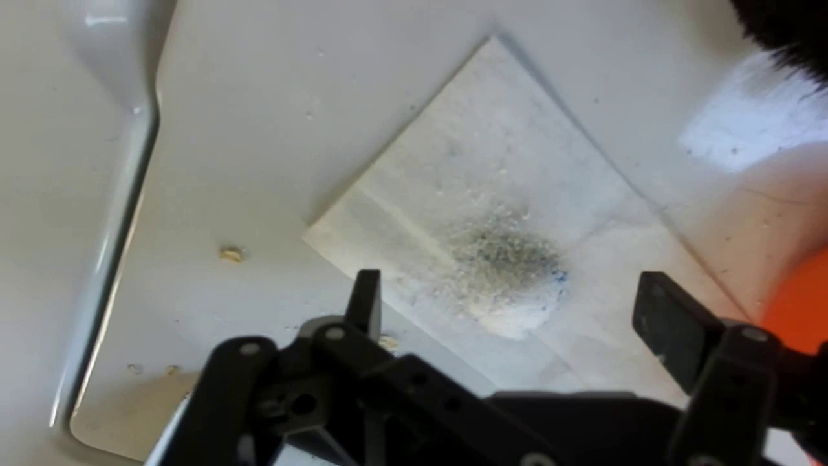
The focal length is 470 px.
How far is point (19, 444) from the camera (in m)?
0.22
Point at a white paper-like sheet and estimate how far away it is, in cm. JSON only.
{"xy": [510, 235], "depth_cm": 18.1}
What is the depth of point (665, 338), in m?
0.14
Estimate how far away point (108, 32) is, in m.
0.15
